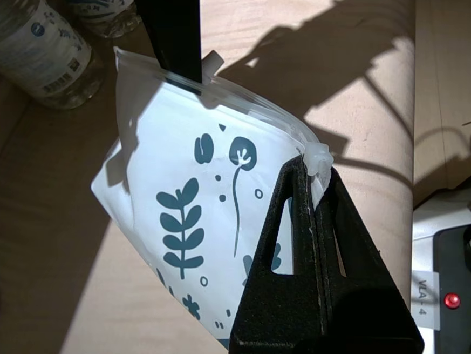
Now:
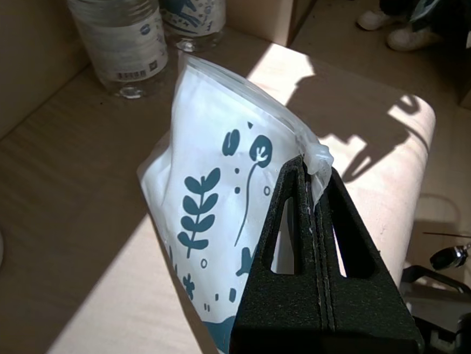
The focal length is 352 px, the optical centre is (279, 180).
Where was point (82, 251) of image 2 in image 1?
[62, 271]
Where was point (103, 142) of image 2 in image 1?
[61, 160]
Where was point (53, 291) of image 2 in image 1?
[45, 317]
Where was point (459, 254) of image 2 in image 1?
out of view
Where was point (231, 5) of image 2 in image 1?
out of view
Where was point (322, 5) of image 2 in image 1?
out of view
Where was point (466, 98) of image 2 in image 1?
out of view
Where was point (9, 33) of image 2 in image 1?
out of view
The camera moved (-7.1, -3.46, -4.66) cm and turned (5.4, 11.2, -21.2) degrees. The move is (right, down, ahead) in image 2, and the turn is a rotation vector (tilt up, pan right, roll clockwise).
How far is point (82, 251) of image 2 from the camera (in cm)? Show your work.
In image 1: (62, 271)
Lens distortion: small
With the camera's turn undone = (62, 271) rotated by (-5.4, -11.2, 21.2) degrees = (-83, 209)
Parallax in x = -83 - 82 = -165 px
Pixels from centre = -83 - 279 = -362 px
Depth = (focal length · move right - pixels from centre · move ahead) / parallax = (352 · (-7.1) - (-362) · (-4.66)) / (-165) = (-2499.2 - 1686.92) / (-165) = -4186.12 / (-165) = 25.4 cm
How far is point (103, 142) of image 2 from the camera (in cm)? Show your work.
In image 1: (61, 160)
Lens distortion: small
With the camera's turn undone = (61, 160) rotated by (-5.4, -11.2, 21.2) degrees = (-23, 90)
Parallax in x = -23 - 103 = -126 px
Pixels from centre = -23 - 279 = -302 px
Depth = (focal length · move right - pixels from centre · move ahead) / parallax = (352 · (-7.1) - (-302) · (-4.66)) / (-126) = (-2499.2 - 1407.32) / (-126) = -3906.52 / (-126) = 31.0 cm
